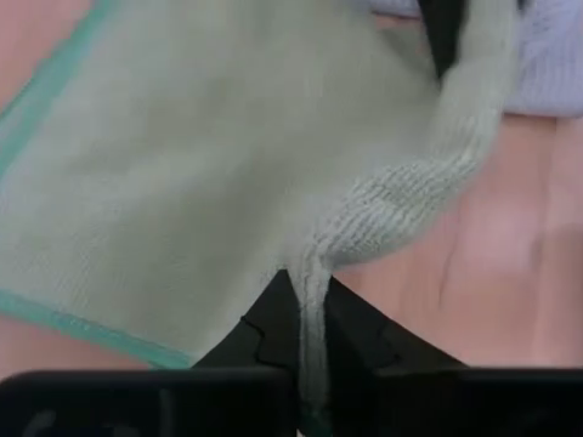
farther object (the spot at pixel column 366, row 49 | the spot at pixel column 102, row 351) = spot at pixel column 366, row 49
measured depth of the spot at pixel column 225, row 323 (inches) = 6
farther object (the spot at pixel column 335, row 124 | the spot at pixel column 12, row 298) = spot at pixel column 335, row 124
